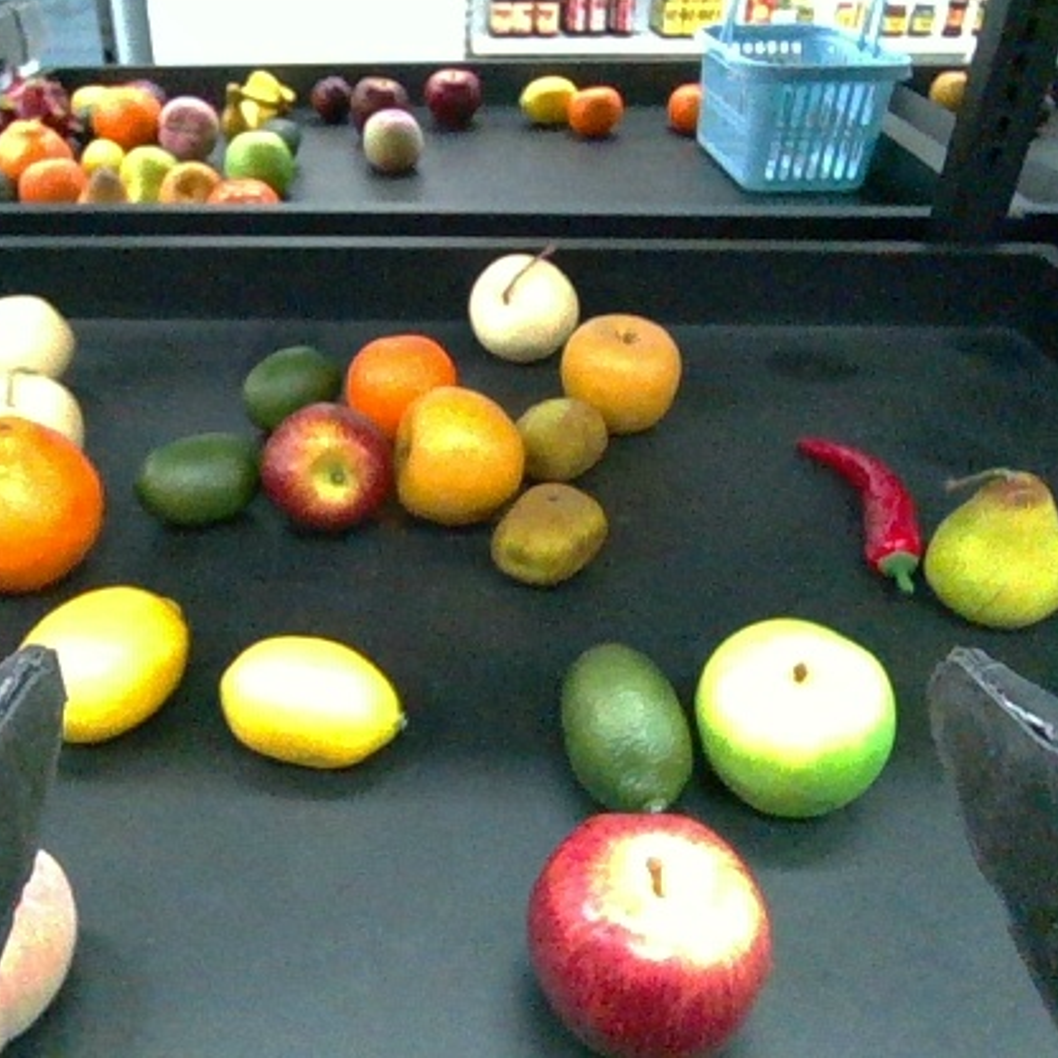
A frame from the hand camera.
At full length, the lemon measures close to 8.6 centimetres.
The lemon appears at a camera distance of 47.0 centimetres.
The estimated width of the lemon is 6.1 centimetres.
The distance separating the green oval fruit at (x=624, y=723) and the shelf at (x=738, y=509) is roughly 27.9 centimetres.
